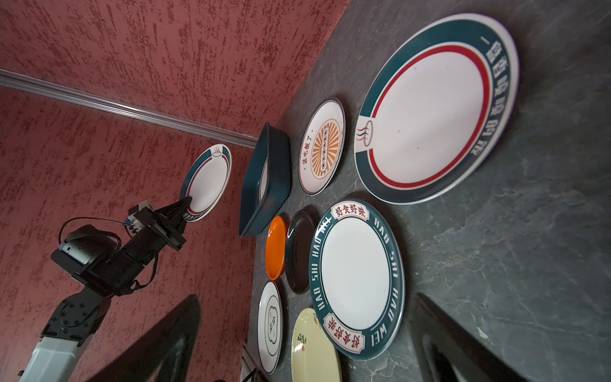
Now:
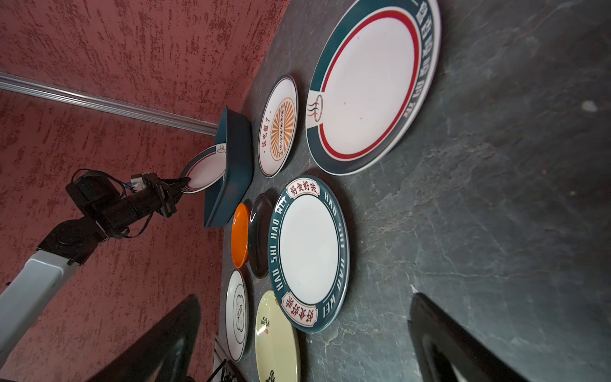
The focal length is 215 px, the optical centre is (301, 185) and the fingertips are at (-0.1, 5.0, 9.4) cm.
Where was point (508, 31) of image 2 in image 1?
[601, 77]
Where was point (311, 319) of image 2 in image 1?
[358, 345]
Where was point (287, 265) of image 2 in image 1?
[330, 286]
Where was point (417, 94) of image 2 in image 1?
[489, 133]
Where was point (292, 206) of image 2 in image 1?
[337, 227]
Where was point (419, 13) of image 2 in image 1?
[490, 52]
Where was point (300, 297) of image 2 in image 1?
[344, 320]
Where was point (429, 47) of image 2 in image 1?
[503, 86]
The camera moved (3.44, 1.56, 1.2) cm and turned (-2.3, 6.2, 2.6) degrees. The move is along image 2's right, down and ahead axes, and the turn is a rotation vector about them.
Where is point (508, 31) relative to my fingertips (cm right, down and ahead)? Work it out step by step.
Match in image 1: (601, 77)
Lens distortion: small
Corrected for the turn = (601, 77) rotated by (2.3, -6.2, -2.6) degrees = (542, 69)
Disparity in y = 69 - 31 = 38 px
Pixels from centre = 69 - 185 = -116 px
Depth = (focal length * move down - pixels from centre * move ahead) / disparity = (215 * 1.56 - (-116) * 1.2) / 38 = (335.4 - (-139.2)) / 38 = 474.6 / 38 = 12.5 cm
Right of the camera ≈ 12.1 cm
Down from the camera ≈ -8.4 cm
Offset = (right, down, depth) - fingertips = (12.1, -8.4, 12.5) - (-0.1, 5.0, 9.4) = (12.2, -13.4, 3.1) cm
Between the fingers? no
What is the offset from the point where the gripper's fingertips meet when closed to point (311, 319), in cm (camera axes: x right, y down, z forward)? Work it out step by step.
Match in image 1: (358, 345)
Lens distortion: small
Corrected for the turn = (358, 345) rotated by (2.3, -6.2, -2.6) degrees = (339, 326)
Disparity in x = 339 - 311 = 28 px
Pixels from centre = 339 - 301 = 38 px
Depth = (focal length * move right - pixels from centre * move ahead) / disparity = (215 * 3.44 - 38 * 1.2) / 28 = (739.6 - 45.6) / 28 = 694 / 28 = 24.8 cm
Right of the camera ≈ 1.2 cm
Down from the camera ≈ 14.5 cm
Offset = (right, down, depth) - fingertips = (1.2, 14.5, 24.8) - (-0.1, 5.0, 9.4) = (1.3, 9.5, 15.4) cm
Between the fingers? no
